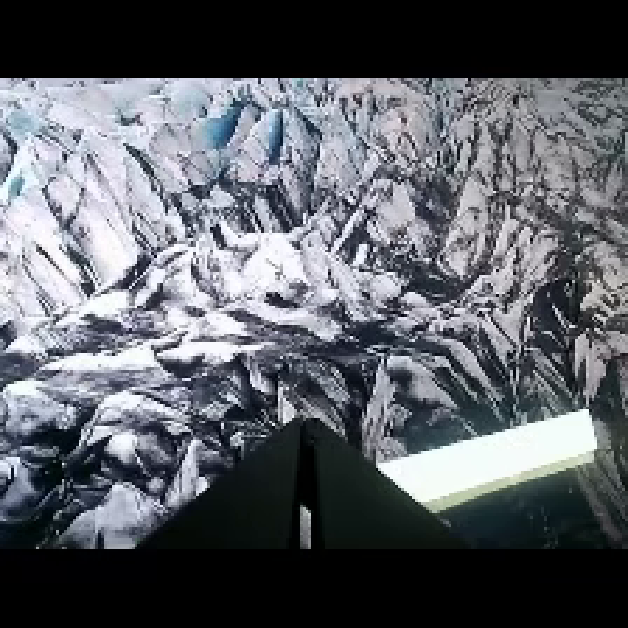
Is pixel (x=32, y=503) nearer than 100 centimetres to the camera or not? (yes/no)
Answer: yes
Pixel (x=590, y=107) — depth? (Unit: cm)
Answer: 75.9 centimetres
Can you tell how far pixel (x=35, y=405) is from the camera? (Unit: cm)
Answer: 45.1 centimetres
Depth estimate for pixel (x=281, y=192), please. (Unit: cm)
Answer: 56.4 centimetres
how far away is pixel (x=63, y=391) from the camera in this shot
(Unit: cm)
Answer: 46.1 centimetres
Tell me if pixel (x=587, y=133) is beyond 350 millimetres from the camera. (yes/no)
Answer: yes
